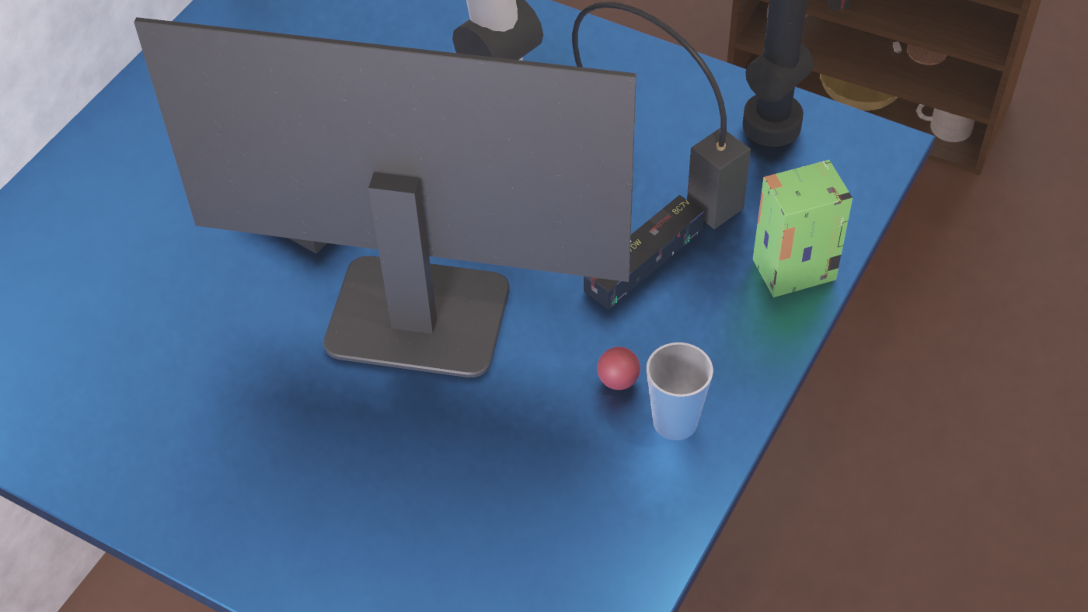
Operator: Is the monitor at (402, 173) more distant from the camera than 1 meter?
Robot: yes
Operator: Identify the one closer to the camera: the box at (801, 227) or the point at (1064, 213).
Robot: box at (801, 227)
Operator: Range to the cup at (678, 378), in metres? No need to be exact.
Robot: 1.9
